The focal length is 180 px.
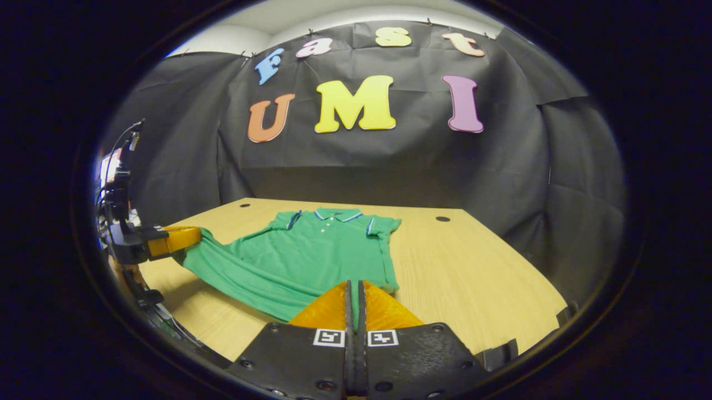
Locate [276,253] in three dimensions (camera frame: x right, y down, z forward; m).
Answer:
(-0.178, 0.120, 0.350)

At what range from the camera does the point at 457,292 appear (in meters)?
0.232

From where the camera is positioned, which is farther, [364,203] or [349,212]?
[364,203]

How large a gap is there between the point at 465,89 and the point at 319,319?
86.2 cm

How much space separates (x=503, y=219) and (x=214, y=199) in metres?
1.495

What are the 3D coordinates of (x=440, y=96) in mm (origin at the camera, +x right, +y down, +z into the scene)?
(337, -501, 534)

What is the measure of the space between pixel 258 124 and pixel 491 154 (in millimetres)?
1131

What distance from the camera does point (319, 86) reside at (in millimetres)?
670

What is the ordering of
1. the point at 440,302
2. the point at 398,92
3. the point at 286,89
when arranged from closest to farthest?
the point at 440,302
the point at 398,92
the point at 286,89

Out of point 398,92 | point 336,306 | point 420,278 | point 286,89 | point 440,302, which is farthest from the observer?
point 286,89

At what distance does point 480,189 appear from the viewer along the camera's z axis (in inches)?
23.99

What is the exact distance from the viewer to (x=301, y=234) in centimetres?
45.3

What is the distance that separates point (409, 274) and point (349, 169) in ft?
1.749

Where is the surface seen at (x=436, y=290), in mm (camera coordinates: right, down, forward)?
(133, 164, 246)

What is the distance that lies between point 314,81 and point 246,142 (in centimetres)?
52.4

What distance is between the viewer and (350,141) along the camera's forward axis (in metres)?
0.684

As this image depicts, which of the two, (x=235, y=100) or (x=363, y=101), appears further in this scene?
(x=235, y=100)

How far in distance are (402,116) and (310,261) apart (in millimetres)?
655

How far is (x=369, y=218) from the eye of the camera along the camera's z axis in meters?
0.586

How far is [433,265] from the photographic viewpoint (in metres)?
0.321

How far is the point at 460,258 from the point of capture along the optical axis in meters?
0.336

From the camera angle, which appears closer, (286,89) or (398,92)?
(398,92)

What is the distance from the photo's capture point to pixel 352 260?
34.7cm
